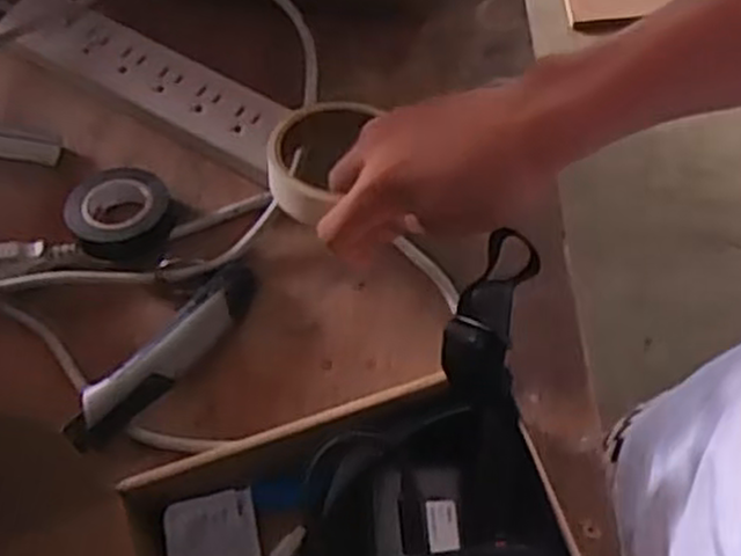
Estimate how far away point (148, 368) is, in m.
0.513
